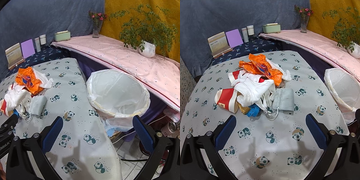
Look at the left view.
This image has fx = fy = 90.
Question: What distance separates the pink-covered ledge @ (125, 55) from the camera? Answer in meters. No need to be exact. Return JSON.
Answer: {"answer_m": 0.54}

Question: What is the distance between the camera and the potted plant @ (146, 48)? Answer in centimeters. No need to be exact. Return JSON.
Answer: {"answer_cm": 53}

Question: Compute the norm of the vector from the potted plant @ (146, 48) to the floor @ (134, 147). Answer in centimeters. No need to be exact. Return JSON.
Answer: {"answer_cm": 103}

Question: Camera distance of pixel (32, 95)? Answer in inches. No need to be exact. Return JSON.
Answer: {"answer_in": 11}

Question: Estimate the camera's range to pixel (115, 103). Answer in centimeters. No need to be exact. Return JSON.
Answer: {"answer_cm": 51}

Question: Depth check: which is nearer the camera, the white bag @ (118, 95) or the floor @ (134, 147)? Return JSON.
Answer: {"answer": "white bag"}

